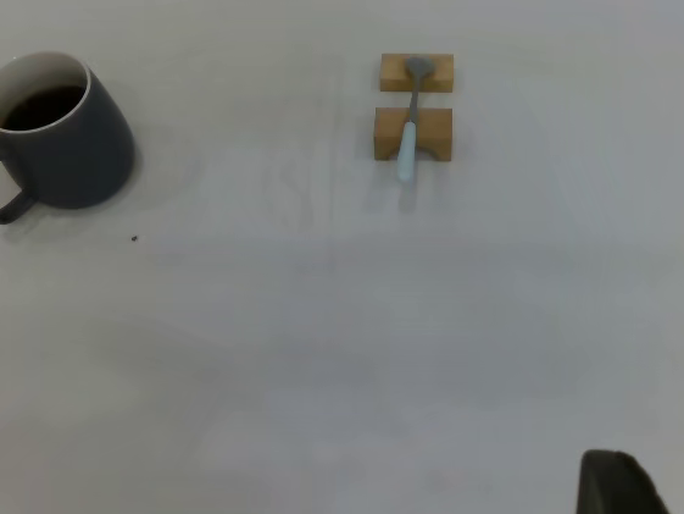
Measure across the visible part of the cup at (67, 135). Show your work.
Physical span ≈ 11.0 cm
Opposite edges: (67, 55), (67, 208)
Apparent span = 208 - 55 = 153 px
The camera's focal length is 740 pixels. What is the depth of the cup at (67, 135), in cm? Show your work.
Distance from the camera = focal length · physical span / apparent span = 740 · 11.0 / 153 = 53.2 cm
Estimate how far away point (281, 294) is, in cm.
53.3
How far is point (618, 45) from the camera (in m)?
0.65
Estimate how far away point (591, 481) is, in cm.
11.0
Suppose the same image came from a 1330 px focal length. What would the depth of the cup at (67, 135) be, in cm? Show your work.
Distance from the camera = focal length · physical span / apparent span = 1330 · 11.0 / 153 = 95.6 cm
